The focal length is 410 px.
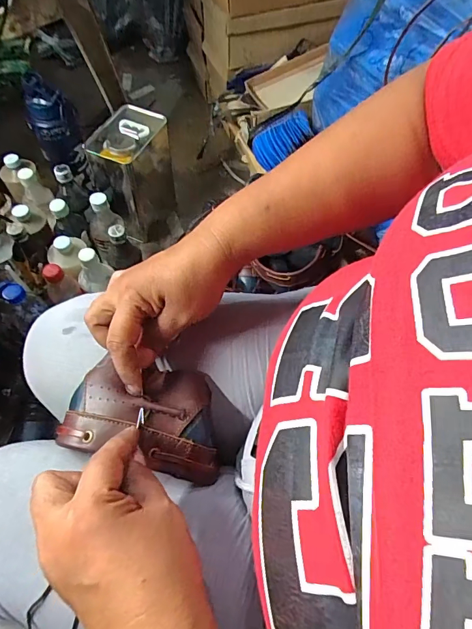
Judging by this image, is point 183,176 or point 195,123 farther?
point 195,123

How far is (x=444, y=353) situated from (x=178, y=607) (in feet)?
0.552

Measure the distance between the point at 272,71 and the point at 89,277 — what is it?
25.26 inches

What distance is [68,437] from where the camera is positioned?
29.4 cm

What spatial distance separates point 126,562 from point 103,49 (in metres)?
0.984

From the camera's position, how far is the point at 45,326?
37.0 cm

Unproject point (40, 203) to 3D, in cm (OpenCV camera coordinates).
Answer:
(-39.4, -22.4, 82.1)

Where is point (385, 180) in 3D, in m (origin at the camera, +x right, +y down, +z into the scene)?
(0.104, -0.093, 0.282)

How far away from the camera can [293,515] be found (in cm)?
19.6

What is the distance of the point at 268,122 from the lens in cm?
79.0

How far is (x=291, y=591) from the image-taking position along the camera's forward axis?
0.617 feet

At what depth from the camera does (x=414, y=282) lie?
0.518ft

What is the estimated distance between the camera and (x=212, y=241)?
0.299 meters

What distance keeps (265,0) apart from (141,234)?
0.564 metres

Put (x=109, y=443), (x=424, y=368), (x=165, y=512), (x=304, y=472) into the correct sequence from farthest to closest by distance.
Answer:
(x=109, y=443), (x=165, y=512), (x=304, y=472), (x=424, y=368)

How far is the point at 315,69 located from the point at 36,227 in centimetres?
73.2

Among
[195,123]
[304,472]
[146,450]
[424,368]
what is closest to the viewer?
[424,368]

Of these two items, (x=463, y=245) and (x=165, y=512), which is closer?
(x=463, y=245)

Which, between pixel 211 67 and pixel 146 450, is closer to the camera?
pixel 146 450

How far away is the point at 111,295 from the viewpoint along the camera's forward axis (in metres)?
0.312

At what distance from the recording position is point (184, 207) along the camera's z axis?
1.059m

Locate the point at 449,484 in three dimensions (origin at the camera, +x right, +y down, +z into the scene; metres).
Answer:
(0.066, 0.053, 0.126)

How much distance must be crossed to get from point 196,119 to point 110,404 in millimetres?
1107
